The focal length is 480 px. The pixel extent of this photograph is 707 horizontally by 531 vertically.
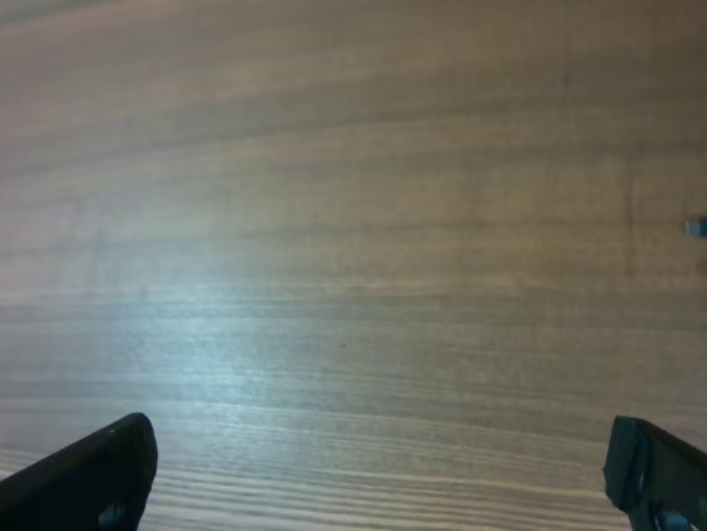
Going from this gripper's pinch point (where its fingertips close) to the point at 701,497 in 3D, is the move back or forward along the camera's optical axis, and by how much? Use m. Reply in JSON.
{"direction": "back", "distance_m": 0.028}

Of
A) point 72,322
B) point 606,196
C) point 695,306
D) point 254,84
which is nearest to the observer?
point 695,306

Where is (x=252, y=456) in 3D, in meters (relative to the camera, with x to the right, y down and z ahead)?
(-0.068, 0.130, 0.330)

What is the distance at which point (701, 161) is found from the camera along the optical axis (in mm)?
305

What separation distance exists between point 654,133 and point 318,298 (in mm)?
269

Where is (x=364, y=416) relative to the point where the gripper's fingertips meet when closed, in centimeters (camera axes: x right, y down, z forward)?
(0.1, 6.5, 22.1)

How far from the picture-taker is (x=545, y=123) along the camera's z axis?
1.155 ft

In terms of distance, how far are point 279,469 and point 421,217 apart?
20.2cm

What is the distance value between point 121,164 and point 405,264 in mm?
311

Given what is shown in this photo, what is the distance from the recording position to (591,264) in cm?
30.4

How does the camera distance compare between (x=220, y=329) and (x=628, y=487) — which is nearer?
(x=628, y=487)

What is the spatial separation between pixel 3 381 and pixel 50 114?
0.964 ft

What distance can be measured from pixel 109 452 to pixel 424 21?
441 mm

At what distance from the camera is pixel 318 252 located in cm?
37.3

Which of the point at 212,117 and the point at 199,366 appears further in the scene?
the point at 212,117

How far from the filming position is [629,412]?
0.267 meters

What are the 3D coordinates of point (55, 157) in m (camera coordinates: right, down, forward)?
(-0.309, -0.113, 0.516)

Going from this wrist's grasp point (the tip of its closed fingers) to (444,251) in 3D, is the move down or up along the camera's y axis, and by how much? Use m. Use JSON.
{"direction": "up", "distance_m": 0.045}

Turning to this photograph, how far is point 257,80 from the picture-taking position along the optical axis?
46.6 cm

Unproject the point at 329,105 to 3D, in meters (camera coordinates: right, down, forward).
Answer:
(-0.021, -0.142, 0.425)

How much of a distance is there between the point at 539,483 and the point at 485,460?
0.107ft

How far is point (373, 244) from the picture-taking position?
1.182ft

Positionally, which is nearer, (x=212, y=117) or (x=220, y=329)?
(x=220, y=329)

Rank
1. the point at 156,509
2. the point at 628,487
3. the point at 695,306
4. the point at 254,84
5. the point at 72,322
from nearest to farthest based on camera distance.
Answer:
the point at 628,487, the point at 695,306, the point at 156,509, the point at 72,322, the point at 254,84

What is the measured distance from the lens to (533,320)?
0.993 feet

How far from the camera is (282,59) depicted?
46.6 cm

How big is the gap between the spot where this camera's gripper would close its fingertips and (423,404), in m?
0.222
